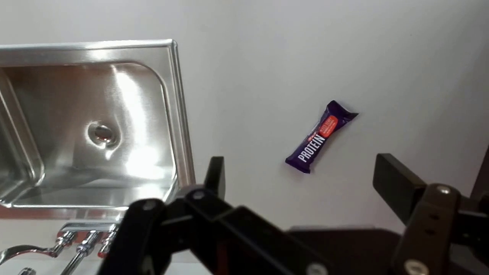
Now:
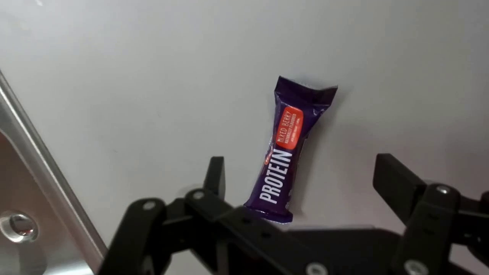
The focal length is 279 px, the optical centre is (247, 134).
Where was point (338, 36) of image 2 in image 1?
[367, 87]
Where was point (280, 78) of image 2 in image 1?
[333, 101]
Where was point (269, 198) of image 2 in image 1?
[302, 158]
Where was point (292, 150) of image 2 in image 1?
[325, 137]
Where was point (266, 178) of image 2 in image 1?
[306, 148]
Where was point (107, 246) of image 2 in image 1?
[193, 162]
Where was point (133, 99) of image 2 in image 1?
[247, 85]
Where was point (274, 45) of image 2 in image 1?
[334, 81]
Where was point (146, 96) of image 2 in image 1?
[255, 86]
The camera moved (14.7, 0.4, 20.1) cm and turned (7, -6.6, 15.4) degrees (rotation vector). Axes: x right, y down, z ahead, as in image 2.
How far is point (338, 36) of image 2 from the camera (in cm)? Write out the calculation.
In image 1: (367, 87)
Lens distortion: small
Without the rotation = (367, 87) rotated by (-7, 6.6, -15.4) degrees = (391, 84)
Disparity in x = 391 - 338 = 53 px
Pixels from centre = 391 - 247 = 144 px
Depth = (focal length * move right - pixels from centre * move ahead) / disparity = (279 * 14.7 - 144 * 20.1) / 53 = (4101.3 - 2894.4) / 53 = 1206.9 / 53 = 22.8 cm
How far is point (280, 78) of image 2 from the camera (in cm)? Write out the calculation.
In image 1: (333, 101)
Lens distortion: small
Without the rotation = (333, 101) rotated by (-7, 6.6, -15.4) degrees = (360, 108)
Disparity in x = 360 - 280 = 80 px
Pixels from centre = 360 - 247 = 113 px
Depth = (focal length * move right - pixels from centre * move ahead) / disparity = (279 * 14.7 - 113 * 20.1) / 80 = (4101.3 - 2271.3) / 80 = 1830 / 80 = 22.9 cm
